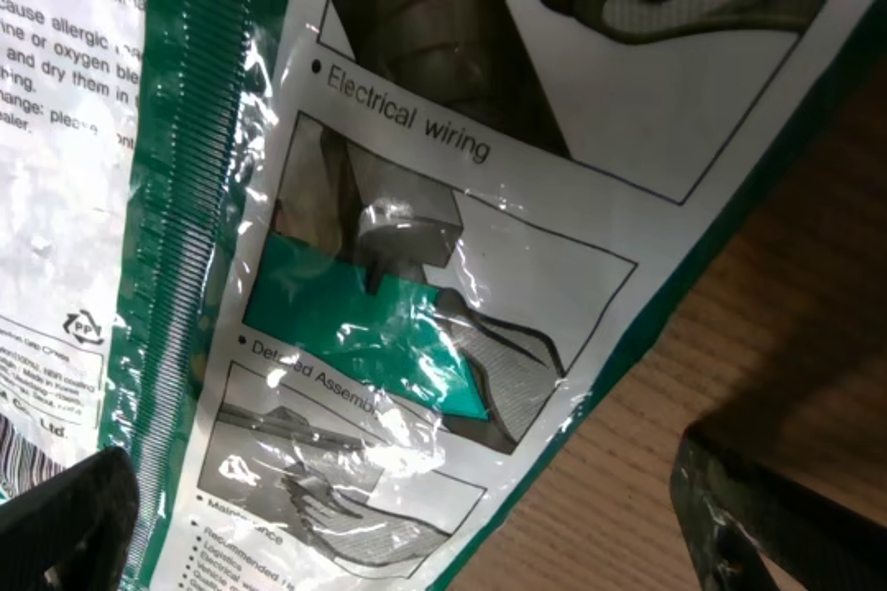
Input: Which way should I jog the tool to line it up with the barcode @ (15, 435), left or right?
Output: Left
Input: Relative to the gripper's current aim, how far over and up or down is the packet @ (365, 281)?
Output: Left by 0.2 in; up by 1.5 in
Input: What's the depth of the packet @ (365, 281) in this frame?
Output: 3.2 in
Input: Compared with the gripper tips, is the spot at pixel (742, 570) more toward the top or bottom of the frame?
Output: Bottom
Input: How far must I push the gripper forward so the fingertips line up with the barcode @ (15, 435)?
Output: 1.0 in
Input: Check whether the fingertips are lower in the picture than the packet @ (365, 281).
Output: Yes
